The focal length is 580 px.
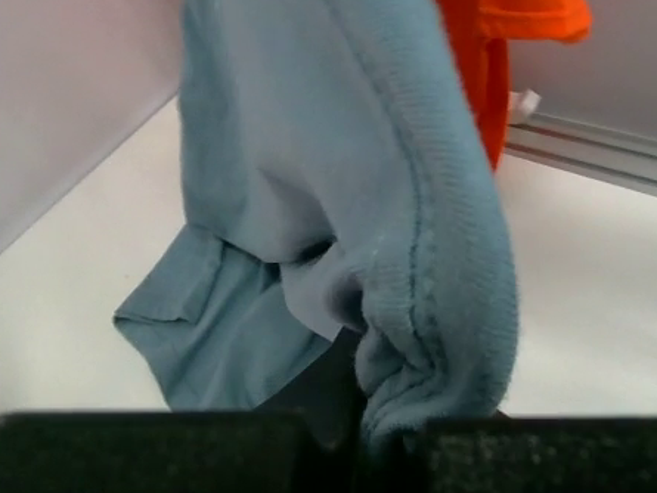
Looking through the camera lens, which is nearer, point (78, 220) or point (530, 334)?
point (530, 334)

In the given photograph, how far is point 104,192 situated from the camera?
2.219ft

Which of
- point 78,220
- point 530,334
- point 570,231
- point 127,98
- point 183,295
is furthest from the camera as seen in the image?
point 127,98

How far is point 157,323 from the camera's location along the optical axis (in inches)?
20.57

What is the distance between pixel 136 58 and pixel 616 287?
24.13 inches

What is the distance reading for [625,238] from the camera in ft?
1.471

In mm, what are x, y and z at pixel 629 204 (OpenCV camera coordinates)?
(256, -36, 467)

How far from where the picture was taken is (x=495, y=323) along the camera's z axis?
0.257 ft

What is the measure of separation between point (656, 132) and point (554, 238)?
17.4 centimetres

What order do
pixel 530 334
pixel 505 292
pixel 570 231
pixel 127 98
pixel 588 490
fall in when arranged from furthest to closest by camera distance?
pixel 127 98 → pixel 570 231 → pixel 530 334 → pixel 505 292 → pixel 588 490

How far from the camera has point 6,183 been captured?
2.180ft

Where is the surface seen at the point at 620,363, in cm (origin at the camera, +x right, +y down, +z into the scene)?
(20.7, 8.3, 38.9)

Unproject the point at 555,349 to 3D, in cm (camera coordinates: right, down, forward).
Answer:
(16.7, 7.6, 41.0)

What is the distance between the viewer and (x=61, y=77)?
2.209 feet

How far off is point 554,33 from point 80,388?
0.470 metres

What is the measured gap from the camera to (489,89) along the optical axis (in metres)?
0.482

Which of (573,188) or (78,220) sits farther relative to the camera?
(78,220)

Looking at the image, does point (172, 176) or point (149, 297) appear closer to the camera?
point (149, 297)

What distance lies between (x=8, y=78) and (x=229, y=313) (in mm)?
362

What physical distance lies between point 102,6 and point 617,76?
22.33 inches

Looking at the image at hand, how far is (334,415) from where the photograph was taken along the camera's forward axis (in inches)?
3.09

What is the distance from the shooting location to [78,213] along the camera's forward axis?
26.20 inches
